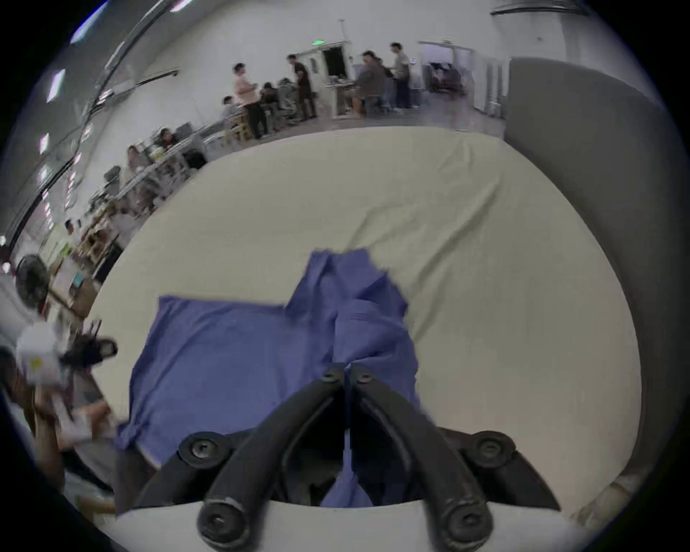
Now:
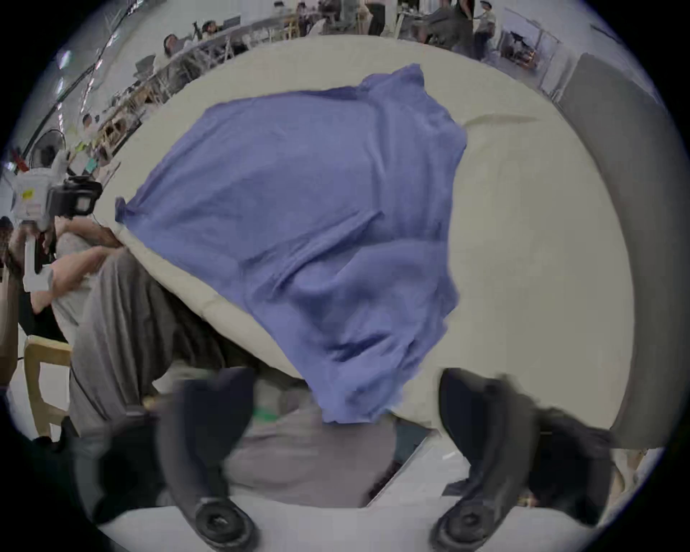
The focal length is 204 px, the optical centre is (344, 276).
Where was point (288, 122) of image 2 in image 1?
[226, 351]
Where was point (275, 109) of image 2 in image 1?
[212, 321]
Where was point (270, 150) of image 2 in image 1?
[220, 400]
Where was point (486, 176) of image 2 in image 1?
[439, 390]
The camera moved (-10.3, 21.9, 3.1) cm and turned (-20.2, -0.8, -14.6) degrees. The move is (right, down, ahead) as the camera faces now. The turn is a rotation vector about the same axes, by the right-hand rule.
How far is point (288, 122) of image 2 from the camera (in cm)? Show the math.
Match in image 1: (226, 351)
Lens distortion: too large to triangulate
Depth by eye ≈ 26.2 cm
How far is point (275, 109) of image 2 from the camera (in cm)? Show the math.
Match in image 1: (212, 321)
Lens distortion: too large to triangulate
Depth by eye ≈ 28.4 cm
